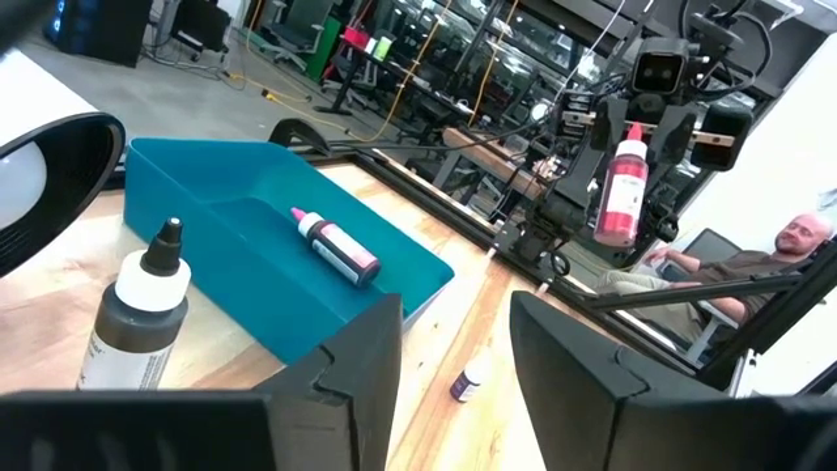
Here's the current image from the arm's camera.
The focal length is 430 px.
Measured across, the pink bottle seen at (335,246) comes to 34mm.
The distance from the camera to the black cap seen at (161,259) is 177mm.
